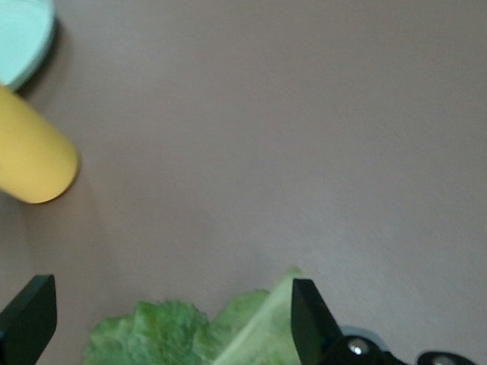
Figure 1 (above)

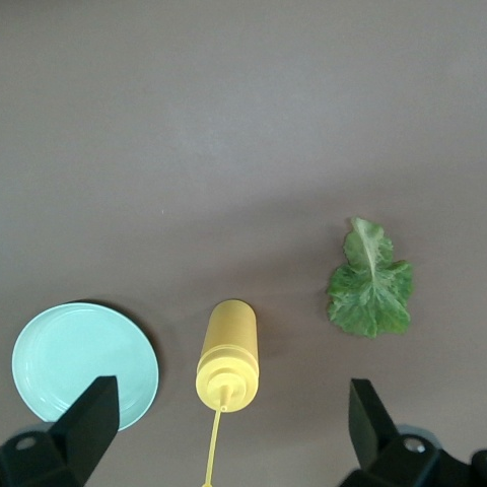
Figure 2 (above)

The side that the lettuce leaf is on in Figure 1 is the left.
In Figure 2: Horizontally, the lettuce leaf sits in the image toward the right.
